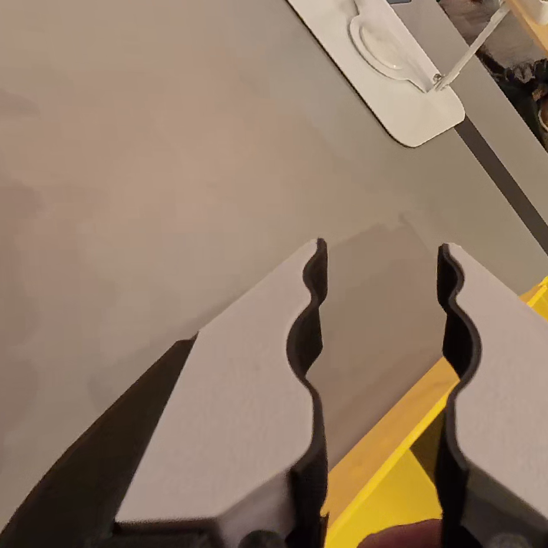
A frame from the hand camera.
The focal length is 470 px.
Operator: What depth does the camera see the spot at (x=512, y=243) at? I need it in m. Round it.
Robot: Looks like 0.49 m.
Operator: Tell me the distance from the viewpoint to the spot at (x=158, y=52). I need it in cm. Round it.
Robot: Depth: 39 cm.
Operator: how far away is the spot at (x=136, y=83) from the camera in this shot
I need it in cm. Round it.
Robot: The spot at (x=136, y=83) sits about 37 cm away.
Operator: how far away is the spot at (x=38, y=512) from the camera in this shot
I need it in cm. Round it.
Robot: About 7 cm.
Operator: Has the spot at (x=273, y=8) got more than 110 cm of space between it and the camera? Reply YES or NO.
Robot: NO
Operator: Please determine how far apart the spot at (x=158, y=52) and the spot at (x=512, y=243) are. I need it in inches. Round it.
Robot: I get 15 in.
